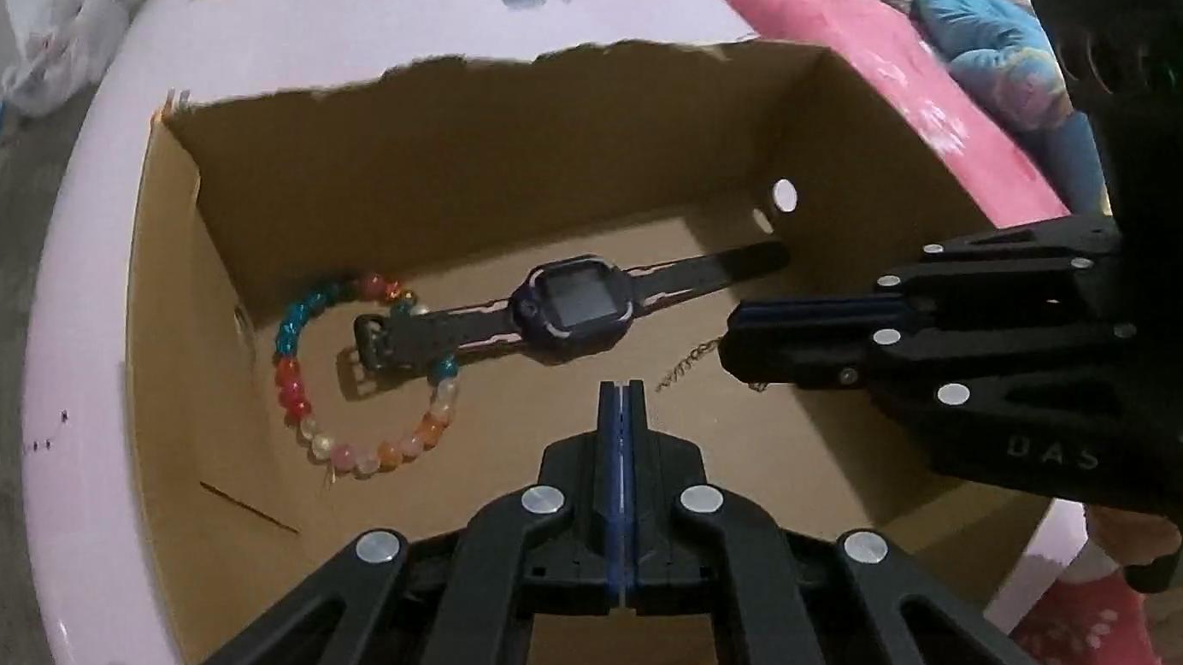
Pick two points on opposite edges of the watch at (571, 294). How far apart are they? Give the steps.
Real span ≈ 4.2 cm
Endpoints: (566, 259), (581, 350)
Span in pixels = √((581 − 566)² + (350 − 259)²) = 92 px
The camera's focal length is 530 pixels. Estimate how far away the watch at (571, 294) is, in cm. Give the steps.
Distance from the camera = focal length × real span ÷ span in pixels = 530 × 4.2 ÷ 92 = 24.2 cm
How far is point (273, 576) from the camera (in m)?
0.105
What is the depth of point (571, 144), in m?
0.214
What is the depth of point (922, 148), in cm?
21.3
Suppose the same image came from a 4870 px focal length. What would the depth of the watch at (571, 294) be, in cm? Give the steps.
Distance from the camera = focal length × real span ÷ span in pixels = 4870 × 4.2 ÷ 92 = 222.3 cm
